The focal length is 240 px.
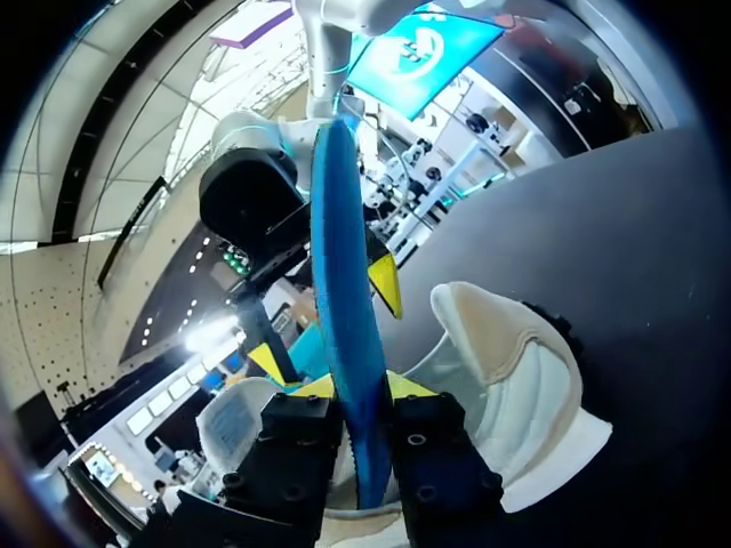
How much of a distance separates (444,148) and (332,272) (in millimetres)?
4647

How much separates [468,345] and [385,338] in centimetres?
44.3

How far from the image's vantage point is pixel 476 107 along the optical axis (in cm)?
241.2

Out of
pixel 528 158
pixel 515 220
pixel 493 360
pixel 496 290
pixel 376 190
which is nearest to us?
pixel 493 360

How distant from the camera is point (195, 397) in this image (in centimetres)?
422.1

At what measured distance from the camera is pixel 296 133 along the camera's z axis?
11.15 inches

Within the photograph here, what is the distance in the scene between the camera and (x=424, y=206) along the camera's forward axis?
90.11 inches

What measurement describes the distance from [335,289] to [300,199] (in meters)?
0.13

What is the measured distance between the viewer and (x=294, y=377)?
0.521 ft

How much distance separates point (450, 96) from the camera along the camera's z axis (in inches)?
100.08

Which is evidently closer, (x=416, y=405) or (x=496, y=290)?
(x=416, y=405)

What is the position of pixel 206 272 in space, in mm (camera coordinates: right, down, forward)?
(-4018, -198, 5251)

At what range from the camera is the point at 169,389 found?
161.14 inches

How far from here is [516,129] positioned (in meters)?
1.43

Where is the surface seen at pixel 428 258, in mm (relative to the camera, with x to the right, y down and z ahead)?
(190, -62, 681)

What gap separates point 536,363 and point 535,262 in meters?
0.22

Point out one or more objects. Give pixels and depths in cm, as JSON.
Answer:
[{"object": "shoe", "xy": [514, 387], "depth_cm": 6.6}, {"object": "blue-edged insole", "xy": [343, 331], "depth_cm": 8.2}]

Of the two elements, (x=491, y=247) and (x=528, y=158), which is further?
(x=528, y=158)
